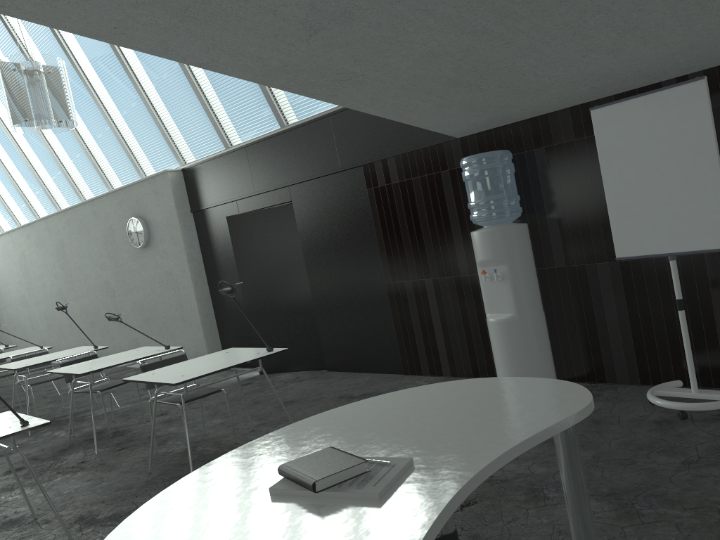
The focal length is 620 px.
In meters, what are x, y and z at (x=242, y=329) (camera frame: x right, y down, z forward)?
(-1.42, 0.71, 7.50)

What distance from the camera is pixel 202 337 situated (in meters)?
7.73

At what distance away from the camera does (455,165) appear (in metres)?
5.04

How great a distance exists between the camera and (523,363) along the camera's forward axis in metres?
4.42

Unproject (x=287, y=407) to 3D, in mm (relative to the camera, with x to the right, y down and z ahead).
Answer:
(-619, 1181, 5357)

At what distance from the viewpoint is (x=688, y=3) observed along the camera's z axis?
2904 millimetres

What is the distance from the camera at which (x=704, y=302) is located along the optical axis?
13.0 ft

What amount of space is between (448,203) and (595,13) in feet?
7.61

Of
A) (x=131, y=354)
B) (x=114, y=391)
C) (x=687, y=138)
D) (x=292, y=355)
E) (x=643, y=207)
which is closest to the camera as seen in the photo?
(x=687, y=138)

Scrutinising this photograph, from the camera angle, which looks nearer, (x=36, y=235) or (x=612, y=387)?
(x=612, y=387)

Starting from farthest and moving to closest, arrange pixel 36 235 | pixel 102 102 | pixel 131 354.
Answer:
pixel 36 235 > pixel 102 102 > pixel 131 354

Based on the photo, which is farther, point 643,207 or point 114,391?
point 114,391

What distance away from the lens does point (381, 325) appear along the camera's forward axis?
5.93 m

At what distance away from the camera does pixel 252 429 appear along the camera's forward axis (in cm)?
483

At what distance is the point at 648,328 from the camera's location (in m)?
4.23

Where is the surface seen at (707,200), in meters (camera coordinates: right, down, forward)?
(1.94, -0.39, 3.47)

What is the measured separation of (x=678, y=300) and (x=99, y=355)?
8756 millimetres

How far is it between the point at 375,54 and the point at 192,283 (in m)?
5.05

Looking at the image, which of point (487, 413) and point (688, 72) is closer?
point (487, 413)

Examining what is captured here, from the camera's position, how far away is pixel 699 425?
346cm

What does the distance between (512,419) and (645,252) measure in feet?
7.95

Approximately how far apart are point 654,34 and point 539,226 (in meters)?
1.68

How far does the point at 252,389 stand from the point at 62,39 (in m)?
5.11
